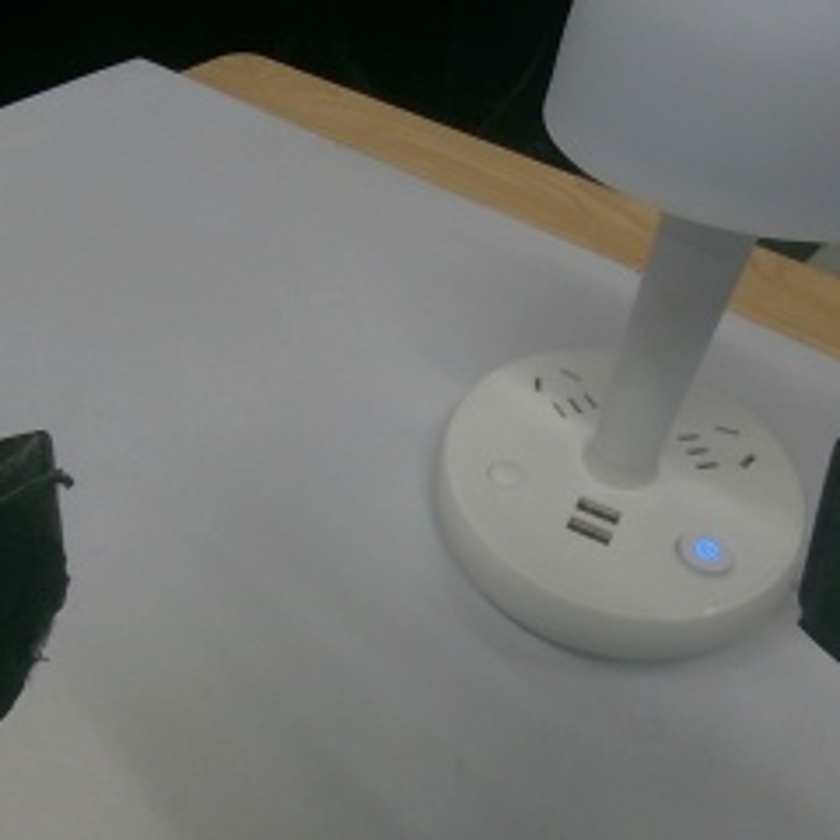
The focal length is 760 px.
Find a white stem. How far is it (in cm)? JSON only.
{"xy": [694, 264], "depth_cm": 18.3}
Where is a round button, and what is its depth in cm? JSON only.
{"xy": [705, 554], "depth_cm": 22.0}
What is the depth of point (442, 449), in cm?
25.5
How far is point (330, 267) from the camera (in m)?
0.371
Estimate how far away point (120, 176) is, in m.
0.430
